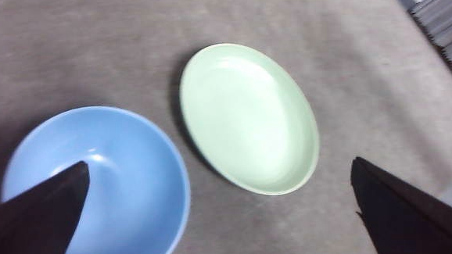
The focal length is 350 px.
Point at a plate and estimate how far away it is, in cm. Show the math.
Position in the image: (249, 119)
Endpoints: (195, 54), (303, 185)
Apparent span = √((303 - 195)² + (185 - 54)²) = 170 px
Real span ≈ 20.0 cm
Depth = focal length × real span / apparent span = 350 × 20.0 / 170 = 41.2 cm
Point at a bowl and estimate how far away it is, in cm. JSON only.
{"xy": [115, 186], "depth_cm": 32.4}
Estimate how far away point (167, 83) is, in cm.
41.8
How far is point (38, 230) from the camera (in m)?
0.094
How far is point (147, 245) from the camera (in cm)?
29.0
